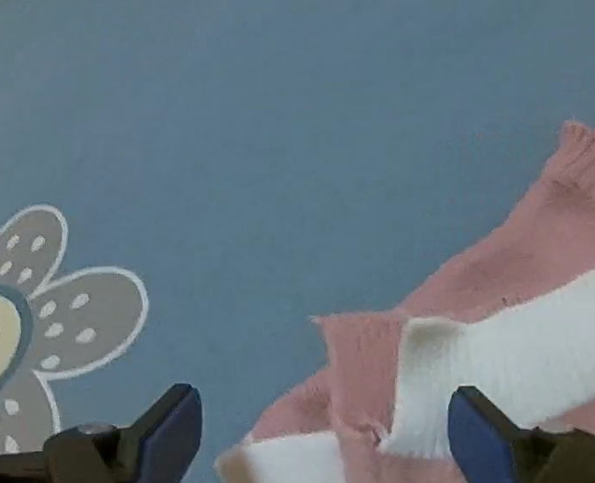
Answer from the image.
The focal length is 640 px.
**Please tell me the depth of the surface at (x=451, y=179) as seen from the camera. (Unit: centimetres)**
Approx. 23.5 cm.

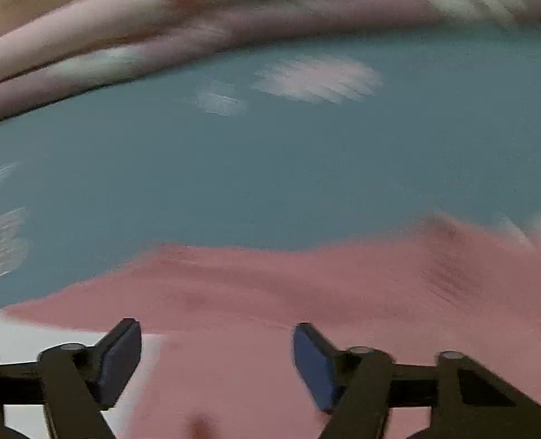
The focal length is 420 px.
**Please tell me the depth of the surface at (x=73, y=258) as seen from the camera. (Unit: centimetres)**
Approx. 29.6 cm.

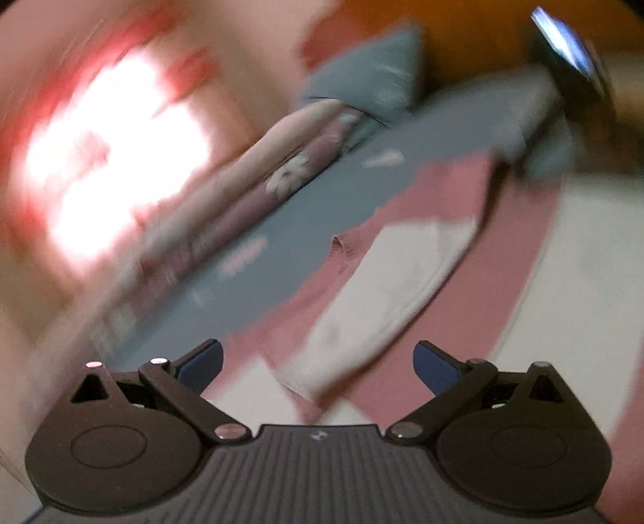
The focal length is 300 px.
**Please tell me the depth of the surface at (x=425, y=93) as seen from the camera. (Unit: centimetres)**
Approx. 90.8 cm.

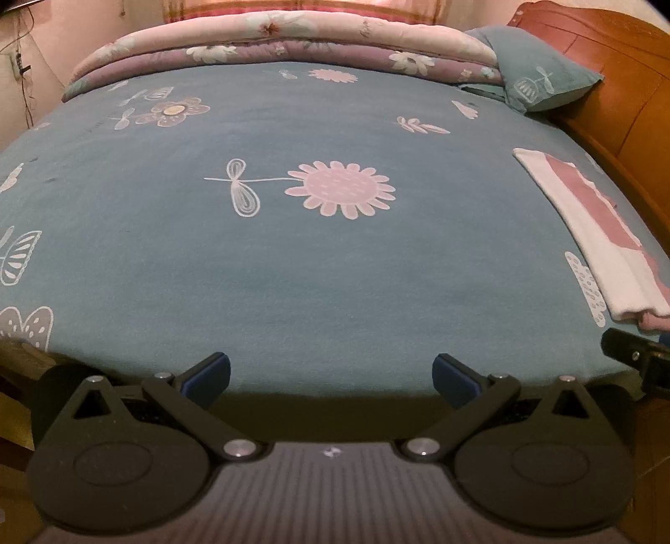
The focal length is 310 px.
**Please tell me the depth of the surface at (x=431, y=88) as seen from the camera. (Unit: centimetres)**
Approx. 81.7 cm.

